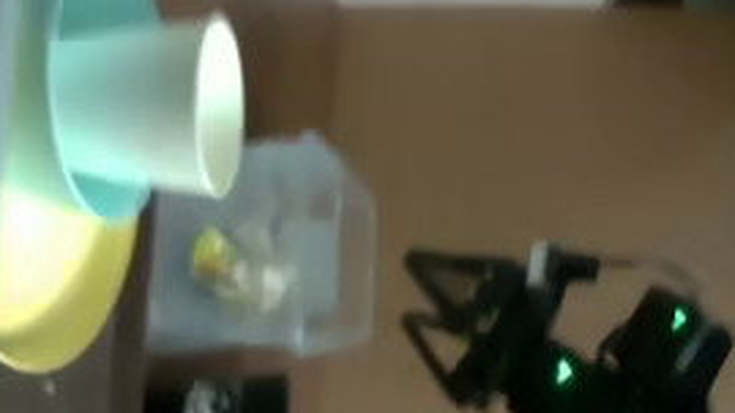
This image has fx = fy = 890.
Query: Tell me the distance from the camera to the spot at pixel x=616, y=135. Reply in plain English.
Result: The spot at pixel x=616, y=135 sits about 114cm away.
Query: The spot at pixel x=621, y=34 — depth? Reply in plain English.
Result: 116cm or so.
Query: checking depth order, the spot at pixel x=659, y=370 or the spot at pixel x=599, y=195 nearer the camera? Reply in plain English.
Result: Going with the spot at pixel x=659, y=370.
